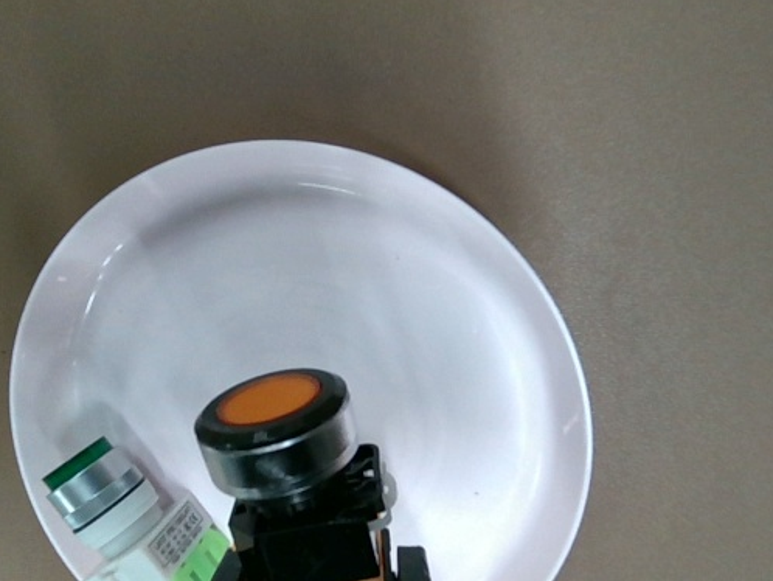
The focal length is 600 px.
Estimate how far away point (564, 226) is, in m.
0.177
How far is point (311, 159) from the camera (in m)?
0.169
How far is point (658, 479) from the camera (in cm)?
19.2
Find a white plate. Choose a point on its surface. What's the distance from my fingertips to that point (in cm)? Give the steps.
Where the fingertips would meet: pixel (323, 578), depth ≈ 16.4 cm
White plate: pixel (244, 260), depth ≈ 19.0 cm
Forward = object depth - fingertip depth = 19.0 - 16.4 = 2.6 cm
Right of the fingertips ≈ -2.7 cm
Down from the fingertips ≈ -9.1 cm
Distance = sqrt(forward^2 + right^2 + down^2) = sqrt(2.6^2 + (-2.7)^2 + (-9.1)^2) = 9.8 cm
